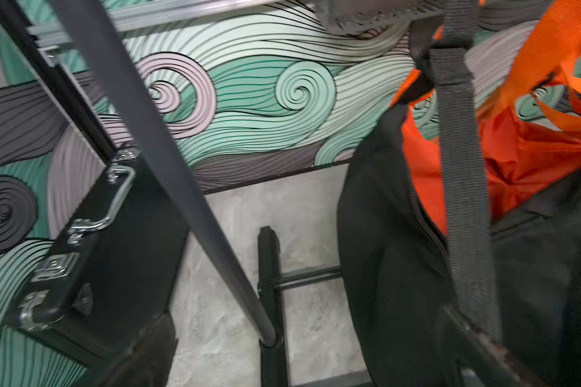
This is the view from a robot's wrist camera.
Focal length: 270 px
is it lined up with the black strap at (466, 193) within 40 millimetres or not
Answer in JSON.
Answer:
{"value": false}
How far is the black strap at (466, 193) in front of your fingers, counting only the gripper's forward direction (millimetres)? Answer in JSON.
Answer:
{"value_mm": 57}
